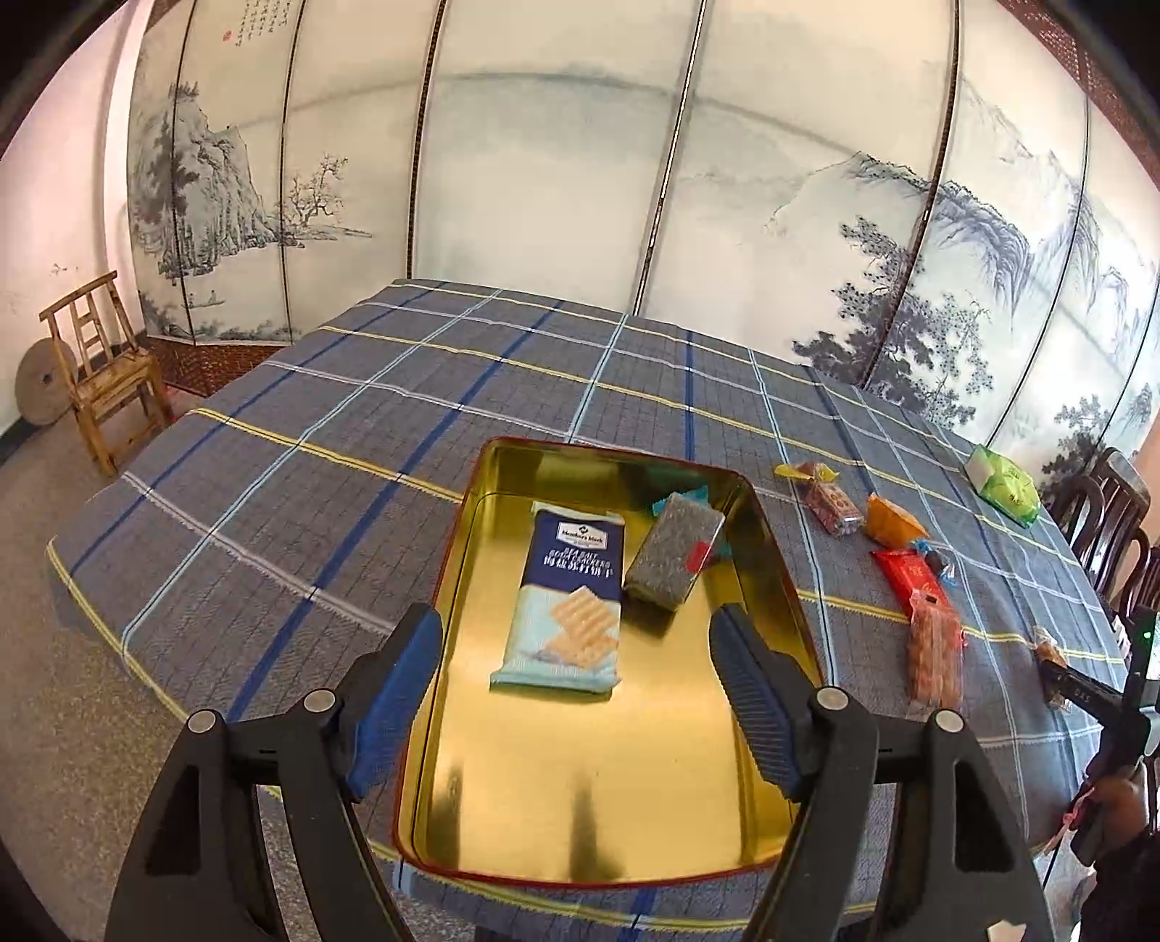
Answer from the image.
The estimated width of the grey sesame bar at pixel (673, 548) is 3.6 centimeters.
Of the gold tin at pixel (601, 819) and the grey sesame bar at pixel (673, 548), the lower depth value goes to the gold tin.
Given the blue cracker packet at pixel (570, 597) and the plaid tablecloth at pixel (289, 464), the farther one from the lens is the plaid tablecloth.
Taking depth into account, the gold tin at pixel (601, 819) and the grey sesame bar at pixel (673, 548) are 14.6 centimeters apart.
